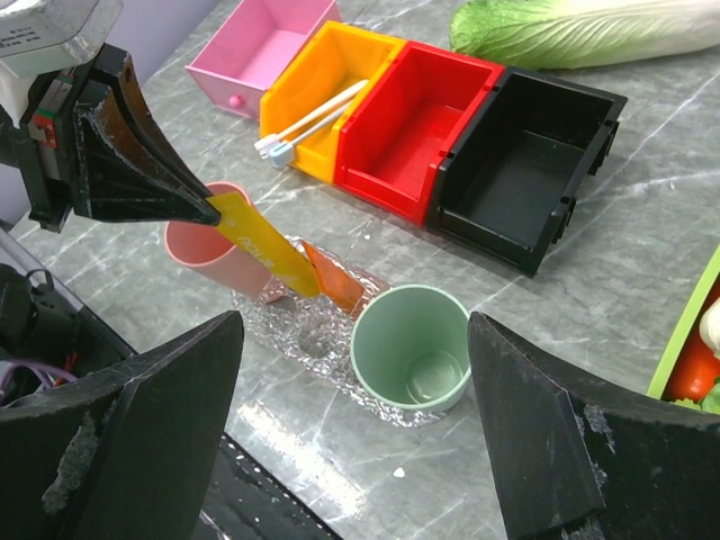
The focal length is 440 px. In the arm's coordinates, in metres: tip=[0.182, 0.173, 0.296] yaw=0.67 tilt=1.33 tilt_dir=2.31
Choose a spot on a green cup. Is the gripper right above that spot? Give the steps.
Green cup: pixel (408, 345)
Going straight down, the gripper lands at: (433, 403)
Gap right in the image ≈ -0.028 m
Gap up in the image ≈ 0.059 m
Image right, in the arm's axes = (cos(yaw), sin(yaw)) = (cos(0.67), sin(0.67)) = (0.784, 0.621)
Image up, in the arm's axes = (-sin(yaw), cos(yaw)) = (-0.621, 0.784)
Move = gap right × image right + gap up × image up = -0.028 × (0.784, 0.621) + 0.059 × (-0.621, 0.784) = (-0.059, 0.029) m
Goal = tip + move = (0.182, 0.173) + (-0.059, 0.029) = (0.123, 0.202) m
Distance to move = √((-0.059)² + 0.029²) = 0.066 m
Lined up (within 0.02 m)? 0.066 ≥ 0.02, so no
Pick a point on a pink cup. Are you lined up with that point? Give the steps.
Pink cup: pixel (196, 246)
Going straight down, the gripper lands at: (433, 403)
Gap right in the image ≈ -0.222 m
Gap up in the image ≈ 0.154 m
Image right, in the arm's axes = (cos(yaw), sin(yaw)) = (cos(0.67), sin(0.67)) = (0.784, 0.621)
Image up, in the arm's axes = (-sin(yaw), cos(yaw)) = (-0.621, 0.784)
Move = gap right × image right + gap up × image up = -0.222 × (0.784, 0.621) + 0.154 × (-0.621, 0.784) = (-0.270, -0.017) m
Goal = tip + move = (0.182, 0.173) + (-0.270, -0.017) = (-0.088, 0.156) m
Distance to move = √((-0.270)² + (-0.017)²) = 0.271 m
Lined up (within 0.02 m)? 0.271 ≥ 0.02, so no
